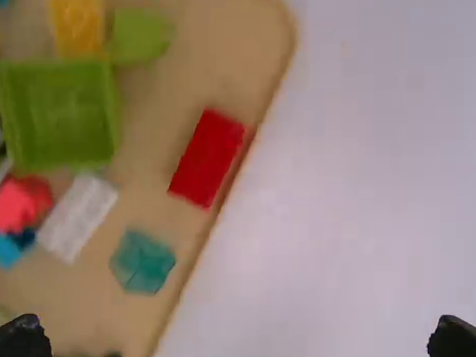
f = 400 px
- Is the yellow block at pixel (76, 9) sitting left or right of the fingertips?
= left
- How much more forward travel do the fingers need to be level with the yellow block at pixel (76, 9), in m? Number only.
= 0.200
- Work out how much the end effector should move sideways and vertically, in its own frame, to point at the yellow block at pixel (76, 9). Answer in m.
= left 0.098; up 0.066
